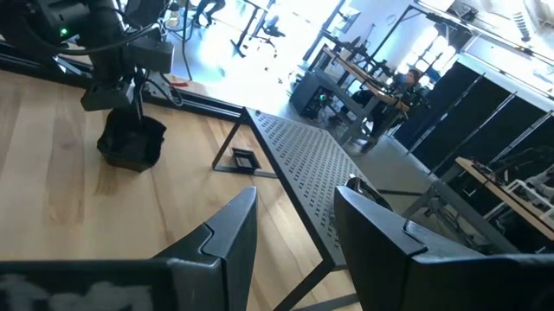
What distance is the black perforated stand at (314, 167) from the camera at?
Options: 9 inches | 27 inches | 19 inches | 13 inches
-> 19 inches
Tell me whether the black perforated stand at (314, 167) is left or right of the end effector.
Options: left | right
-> right
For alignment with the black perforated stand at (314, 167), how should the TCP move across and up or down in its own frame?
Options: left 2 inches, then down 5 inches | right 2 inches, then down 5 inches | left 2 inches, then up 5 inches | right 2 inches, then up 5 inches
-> right 2 inches, then down 5 inches
